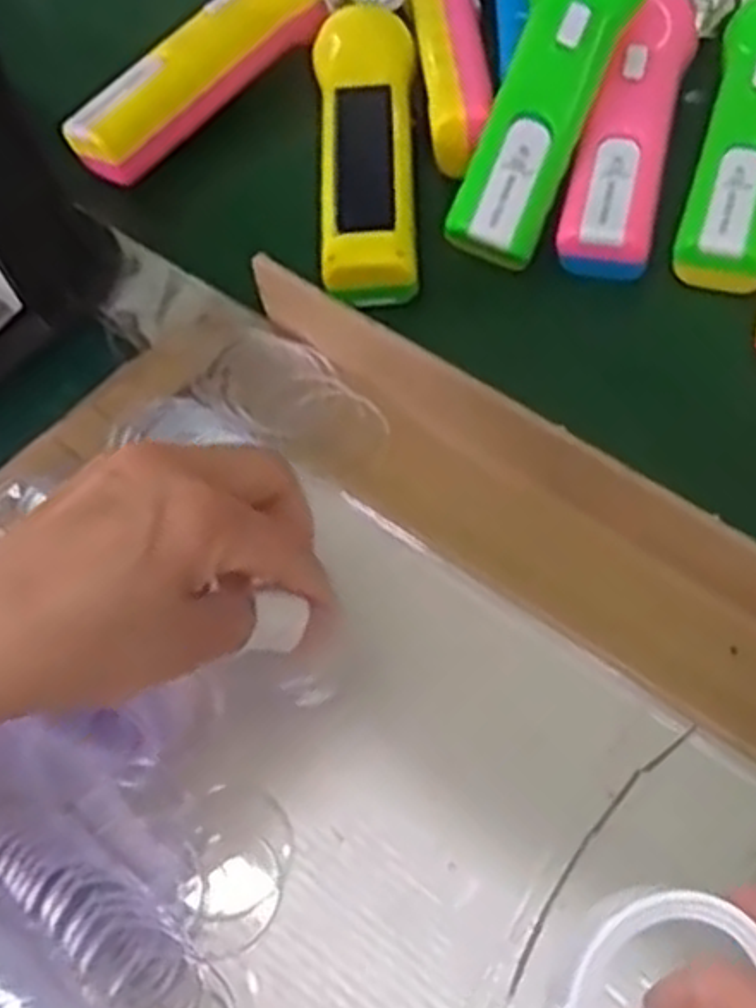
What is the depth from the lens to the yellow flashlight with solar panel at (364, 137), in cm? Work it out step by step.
Opposite edges: (362, 3), (366, 307)
True size parallel to the image plane: about 14.7 cm
Size in pixels = sqrt((366 - 362)^2 + (307 - 3)^2) = 304 px
Focal length: about 1070 px
Depth = focal length * true size / size in pixels = 1070 * 14.7 / 304 = 51.7 cm
